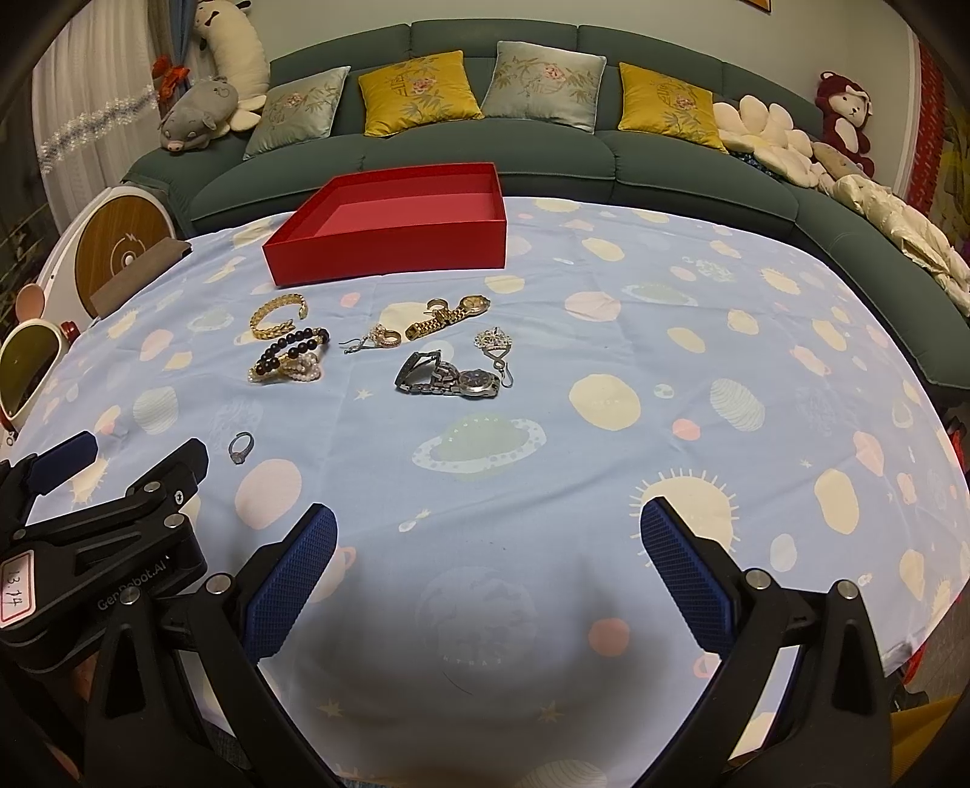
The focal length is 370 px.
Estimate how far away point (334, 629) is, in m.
0.14
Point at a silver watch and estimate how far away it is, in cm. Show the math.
Pixel: (473, 384)
Edges: (400, 370), (497, 378)
Size in the image = √((497 − 400)² + (378 − 370)²) = 97 px
True size ≈ 6.2 cm
Depth = focal length × true size ÷ size in the image = 370 × 6.2 ÷ 97 = 23.6 cm
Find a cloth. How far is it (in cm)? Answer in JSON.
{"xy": [490, 627], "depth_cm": 14.2}
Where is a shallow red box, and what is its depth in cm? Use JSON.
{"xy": [412, 211], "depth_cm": 44.8}
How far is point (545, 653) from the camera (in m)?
0.13
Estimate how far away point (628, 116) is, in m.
1.00
